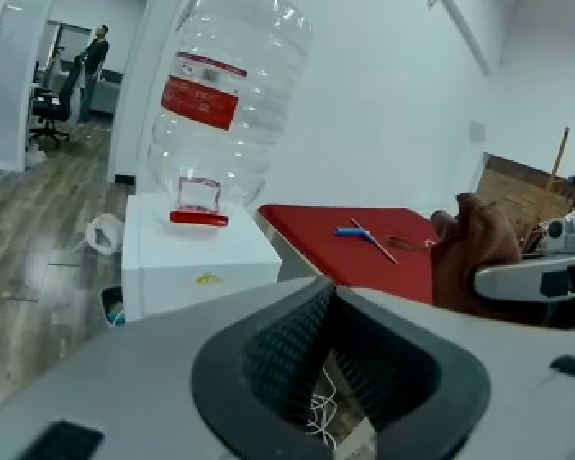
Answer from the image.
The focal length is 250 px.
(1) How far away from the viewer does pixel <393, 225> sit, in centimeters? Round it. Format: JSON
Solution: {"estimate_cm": 121}
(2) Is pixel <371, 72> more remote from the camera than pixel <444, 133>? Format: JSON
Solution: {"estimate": false}
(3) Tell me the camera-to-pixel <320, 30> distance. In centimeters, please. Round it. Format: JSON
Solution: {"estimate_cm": 71}
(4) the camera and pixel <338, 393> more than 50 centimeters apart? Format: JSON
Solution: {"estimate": true}
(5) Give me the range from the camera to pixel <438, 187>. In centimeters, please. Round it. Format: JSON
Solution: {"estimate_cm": 180}
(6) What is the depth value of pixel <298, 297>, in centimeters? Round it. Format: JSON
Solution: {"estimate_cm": 10}
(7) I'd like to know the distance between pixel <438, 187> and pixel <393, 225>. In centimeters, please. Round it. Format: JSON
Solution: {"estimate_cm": 98}
